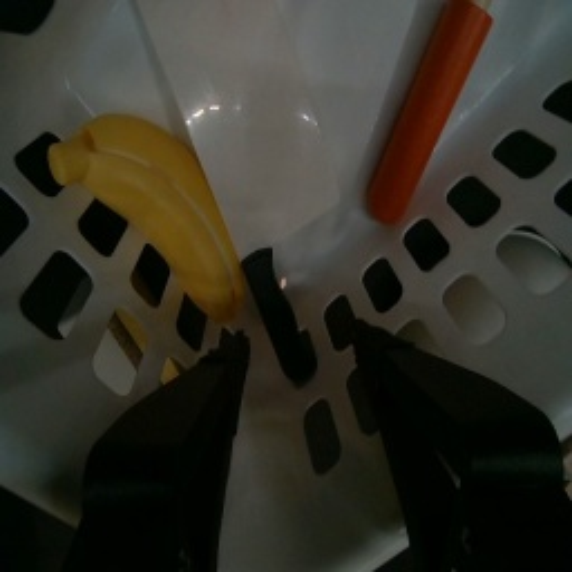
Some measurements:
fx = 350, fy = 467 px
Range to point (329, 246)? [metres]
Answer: Looking through the camera, point (329, 246) is about 0.181 metres away.
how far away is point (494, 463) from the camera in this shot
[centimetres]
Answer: The distance from the camera to point (494, 463) is 7.1 centimetres.
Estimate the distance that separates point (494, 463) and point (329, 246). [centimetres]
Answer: The distance separating point (494, 463) and point (329, 246) is roughly 12.0 centimetres.
